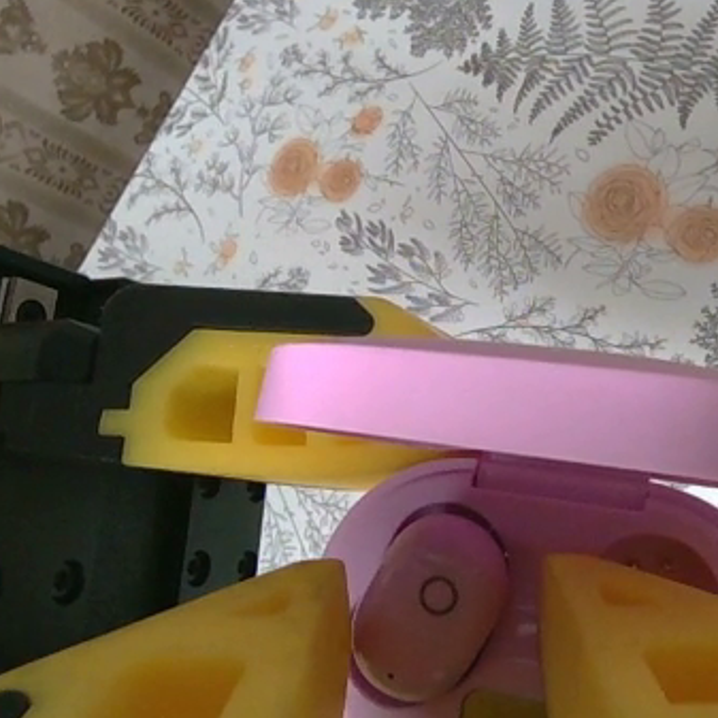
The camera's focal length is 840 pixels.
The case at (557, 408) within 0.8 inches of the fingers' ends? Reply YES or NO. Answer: NO.
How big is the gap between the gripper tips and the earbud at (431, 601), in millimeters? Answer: Looks like 6 millimeters.
